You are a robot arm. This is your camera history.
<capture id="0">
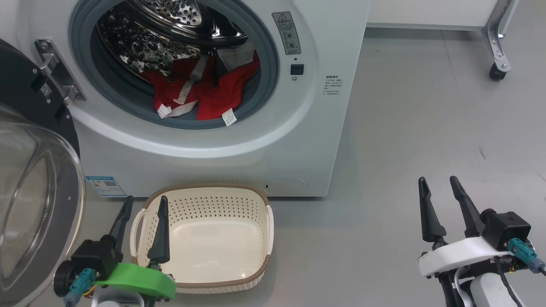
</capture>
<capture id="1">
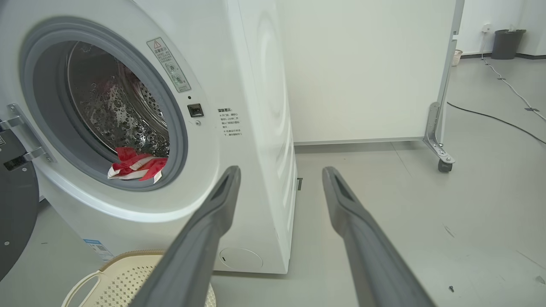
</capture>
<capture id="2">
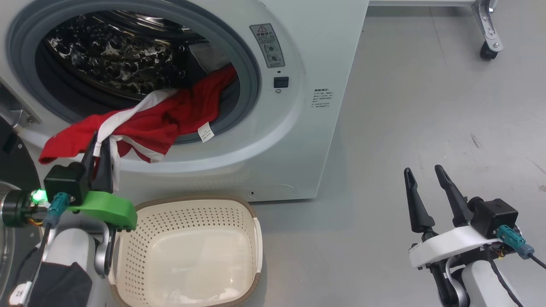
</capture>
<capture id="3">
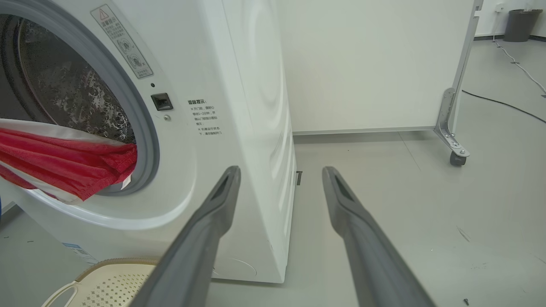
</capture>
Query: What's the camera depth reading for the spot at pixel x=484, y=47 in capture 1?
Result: 2351 mm from the camera.
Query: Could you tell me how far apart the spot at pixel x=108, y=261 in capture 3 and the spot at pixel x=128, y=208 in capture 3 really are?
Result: Close to 173 mm.
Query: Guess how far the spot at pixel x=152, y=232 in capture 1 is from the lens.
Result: The camera is 538 mm from the spot at pixel x=152, y=232 in capture 1.
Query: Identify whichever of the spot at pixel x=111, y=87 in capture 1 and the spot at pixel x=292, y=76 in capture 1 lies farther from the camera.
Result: The spot at pixel x=292, y=76 in capture 1 is the farther one.
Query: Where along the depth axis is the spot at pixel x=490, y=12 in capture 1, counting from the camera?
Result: Its depth is about 2156 mm.
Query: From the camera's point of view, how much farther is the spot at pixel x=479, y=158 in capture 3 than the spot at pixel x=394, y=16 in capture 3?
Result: 102 mm.
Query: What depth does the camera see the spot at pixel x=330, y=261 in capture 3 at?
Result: I'd say 564 mm.
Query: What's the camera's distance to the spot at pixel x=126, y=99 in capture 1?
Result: Roughly 687 mm.
